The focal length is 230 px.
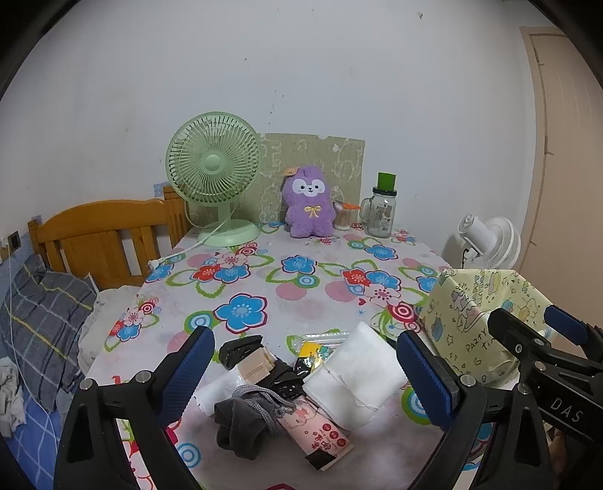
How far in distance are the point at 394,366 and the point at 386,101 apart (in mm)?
765

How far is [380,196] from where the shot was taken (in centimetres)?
60.7

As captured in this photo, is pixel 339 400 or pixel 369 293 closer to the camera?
pixel 339 400

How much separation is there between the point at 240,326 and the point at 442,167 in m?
0.86

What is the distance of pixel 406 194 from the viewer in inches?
29.42

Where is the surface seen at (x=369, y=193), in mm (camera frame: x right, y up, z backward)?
(220, 233, -734)

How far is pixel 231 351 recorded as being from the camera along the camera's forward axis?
23.3 cm

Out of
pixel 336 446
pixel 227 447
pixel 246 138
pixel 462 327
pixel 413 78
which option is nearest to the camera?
pixel 227 447

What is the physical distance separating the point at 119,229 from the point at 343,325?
0.79 m

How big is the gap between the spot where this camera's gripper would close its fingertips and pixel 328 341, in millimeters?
182

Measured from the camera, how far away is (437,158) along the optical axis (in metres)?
0.69

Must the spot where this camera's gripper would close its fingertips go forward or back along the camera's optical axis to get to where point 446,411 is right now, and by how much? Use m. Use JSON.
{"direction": "back", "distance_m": 0.076}

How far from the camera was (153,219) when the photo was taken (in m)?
0.62

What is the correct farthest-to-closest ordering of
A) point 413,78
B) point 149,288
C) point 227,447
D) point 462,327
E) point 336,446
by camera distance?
1. point 413,78
2. point 149,288
3. point 462,327
4. point 336,446
5. point 227,447

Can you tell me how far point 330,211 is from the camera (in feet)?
2.06

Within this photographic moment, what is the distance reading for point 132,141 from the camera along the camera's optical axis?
20.53 inches

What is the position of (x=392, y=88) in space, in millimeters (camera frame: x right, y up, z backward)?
(291, 580, -563)

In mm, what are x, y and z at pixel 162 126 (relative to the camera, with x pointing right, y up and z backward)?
(-437, 426, -528)

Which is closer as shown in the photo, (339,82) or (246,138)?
(246,138)

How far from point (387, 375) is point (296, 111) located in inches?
27.18

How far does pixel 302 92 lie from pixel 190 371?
733 millimetres

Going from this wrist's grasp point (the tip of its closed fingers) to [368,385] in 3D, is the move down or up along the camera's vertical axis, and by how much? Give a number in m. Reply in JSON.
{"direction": "down", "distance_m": 0.072}

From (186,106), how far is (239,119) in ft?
0.98

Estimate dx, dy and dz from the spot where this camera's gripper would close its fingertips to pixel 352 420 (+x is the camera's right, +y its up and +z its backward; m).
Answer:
(0.046, -0.110, -0.046)

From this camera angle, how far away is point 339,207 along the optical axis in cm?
66.3

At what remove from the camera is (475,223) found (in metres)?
0.66
